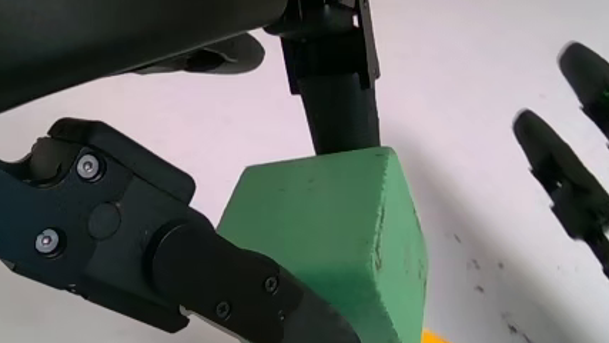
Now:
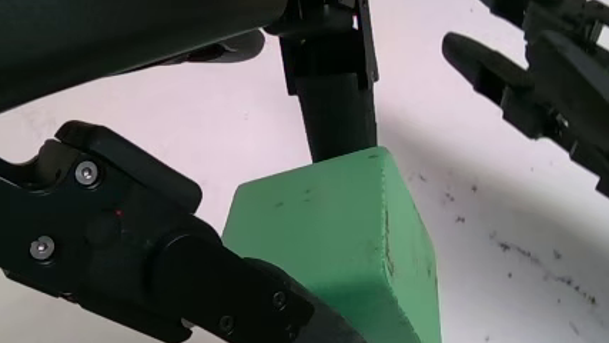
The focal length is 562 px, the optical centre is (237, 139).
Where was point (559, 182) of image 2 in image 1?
[580, 289]
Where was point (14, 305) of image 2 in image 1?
hidden
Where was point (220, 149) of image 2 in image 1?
[275, 138]
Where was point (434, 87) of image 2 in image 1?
[488, 157]
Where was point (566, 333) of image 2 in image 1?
out of view
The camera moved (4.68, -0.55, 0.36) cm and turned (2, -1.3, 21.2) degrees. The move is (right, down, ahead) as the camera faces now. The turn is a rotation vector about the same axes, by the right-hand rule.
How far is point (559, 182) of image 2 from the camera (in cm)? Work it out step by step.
Match in image 1: (580, 289)
Lens distortion: small
With the camera's turn undone = (580, 289) rotated by (-2, 1.3, -21.2) degrees = (635, 172)
Shift in x = 635 - 559 = 76 px
Pixels from centre = 635 - 237 = 398 px
Depth = (focal length · move right - pixels from centre · move ahead) / shift = (562 · 4.68 - 398 · 0.36) / 76 = (2630.16 - 143.28) / 76 = 2486.88 / 76 = 32.7 cm
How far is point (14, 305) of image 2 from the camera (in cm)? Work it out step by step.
Match in image 1: hidden, so can't triangulate
Depth ≈ 31.9 cm
